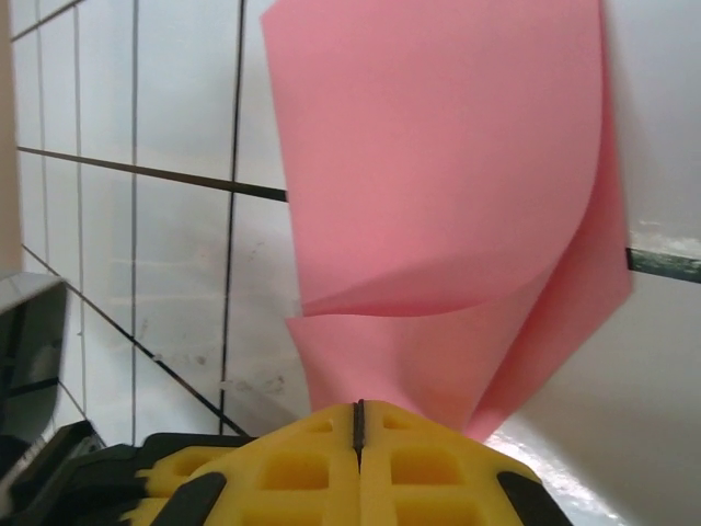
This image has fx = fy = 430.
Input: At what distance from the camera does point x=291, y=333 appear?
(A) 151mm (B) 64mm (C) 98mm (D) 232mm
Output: (A) 151mm
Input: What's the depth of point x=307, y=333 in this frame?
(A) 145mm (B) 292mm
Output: (A) 145mm
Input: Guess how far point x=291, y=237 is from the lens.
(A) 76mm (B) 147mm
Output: (B) 147mm
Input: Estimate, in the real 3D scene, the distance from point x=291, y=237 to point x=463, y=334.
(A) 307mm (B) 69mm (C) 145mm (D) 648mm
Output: (B) 69mm
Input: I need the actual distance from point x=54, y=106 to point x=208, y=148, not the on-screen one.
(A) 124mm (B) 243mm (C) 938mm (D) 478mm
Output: (B) 243mm
